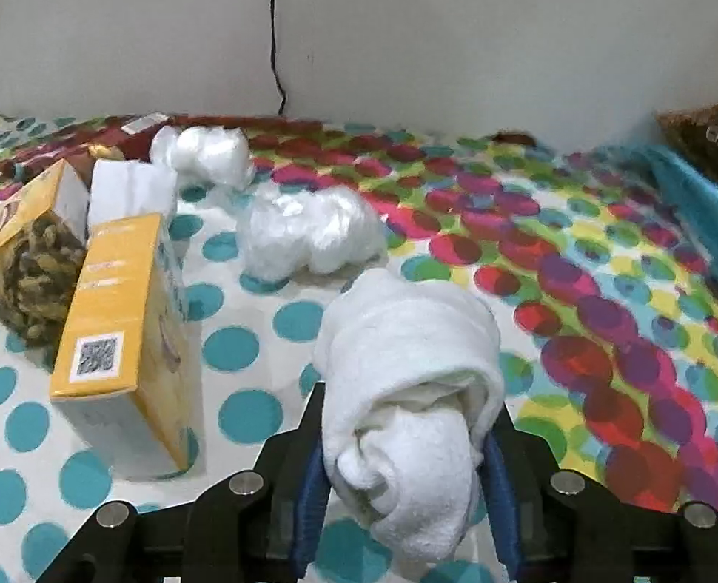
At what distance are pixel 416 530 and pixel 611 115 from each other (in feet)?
1.15

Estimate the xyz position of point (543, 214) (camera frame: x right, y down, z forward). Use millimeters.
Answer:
(114, -48, 265)

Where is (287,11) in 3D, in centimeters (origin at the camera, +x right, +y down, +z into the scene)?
(-6.0, -21.3, 30.0)

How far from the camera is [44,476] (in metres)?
0.14

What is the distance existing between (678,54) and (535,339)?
0.28m

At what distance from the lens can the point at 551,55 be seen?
0.29 metres

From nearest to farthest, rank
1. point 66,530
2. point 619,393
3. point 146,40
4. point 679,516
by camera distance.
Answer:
point 679,516 < point 66,530 < point 619,393 < point 146,40

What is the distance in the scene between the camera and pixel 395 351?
0.10 m

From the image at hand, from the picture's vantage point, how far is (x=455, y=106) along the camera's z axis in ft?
1.09

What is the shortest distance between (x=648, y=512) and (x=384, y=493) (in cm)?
5.2

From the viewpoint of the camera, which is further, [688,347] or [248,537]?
[688,347]

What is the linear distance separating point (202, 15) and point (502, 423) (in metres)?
0.37

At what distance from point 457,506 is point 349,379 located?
3.5cm

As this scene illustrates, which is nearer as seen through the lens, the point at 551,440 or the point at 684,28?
the point at 551,440

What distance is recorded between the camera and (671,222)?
10.54 inches

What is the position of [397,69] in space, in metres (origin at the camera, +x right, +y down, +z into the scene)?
(0.027, -0.171, 0.320)

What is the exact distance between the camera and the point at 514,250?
23.8 centimetres

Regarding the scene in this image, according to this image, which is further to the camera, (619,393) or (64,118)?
(64,118)

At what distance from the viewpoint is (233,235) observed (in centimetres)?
24.1

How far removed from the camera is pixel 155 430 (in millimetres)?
125

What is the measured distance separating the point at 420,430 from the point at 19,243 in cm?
17.3

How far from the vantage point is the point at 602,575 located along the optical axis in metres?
0.05

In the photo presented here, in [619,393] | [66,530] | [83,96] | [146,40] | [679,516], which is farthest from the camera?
[83,96]
